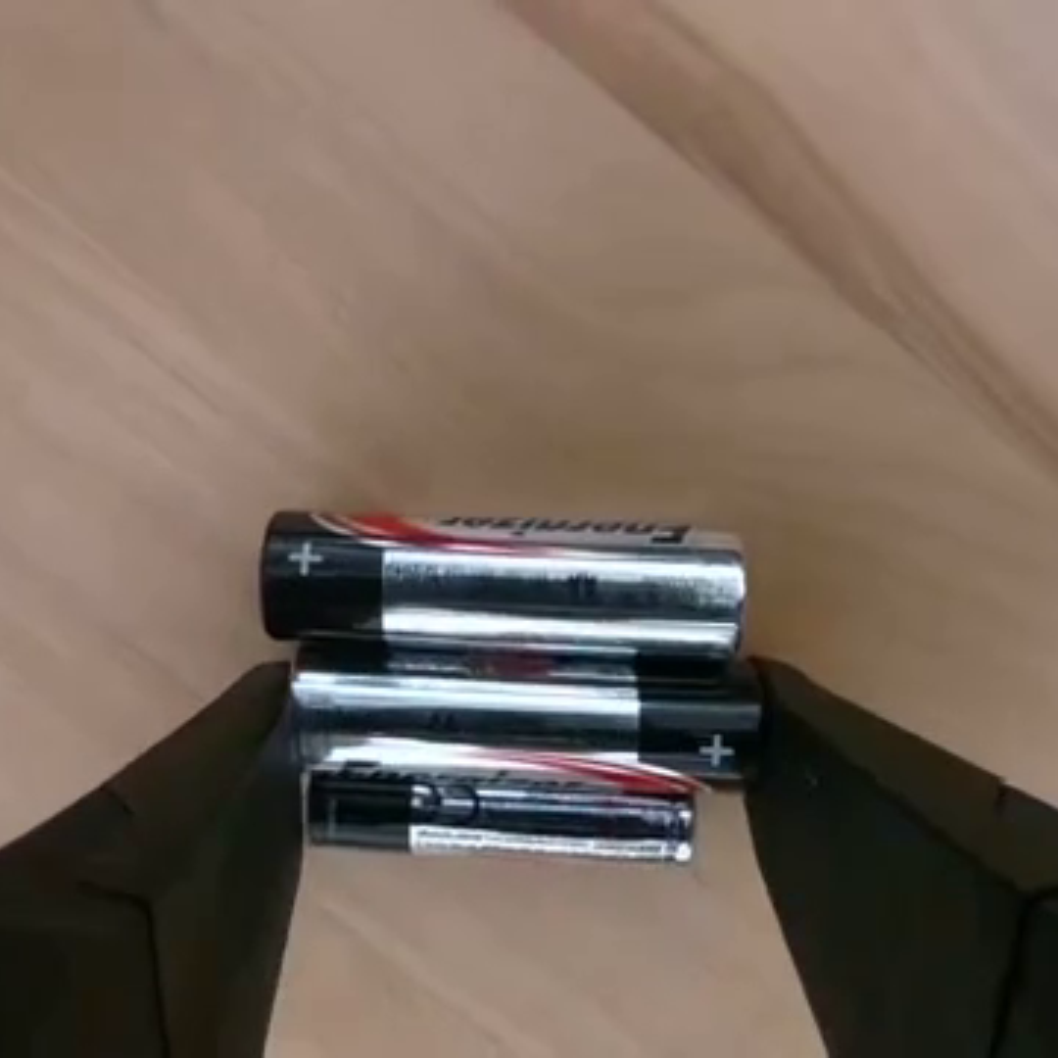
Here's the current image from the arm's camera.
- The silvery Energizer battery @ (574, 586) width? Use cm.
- approximately 1.3 centimetres
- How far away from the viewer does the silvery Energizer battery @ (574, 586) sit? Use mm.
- approximately 92 millimetres
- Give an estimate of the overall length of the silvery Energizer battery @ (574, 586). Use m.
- approximately 0.047 metres
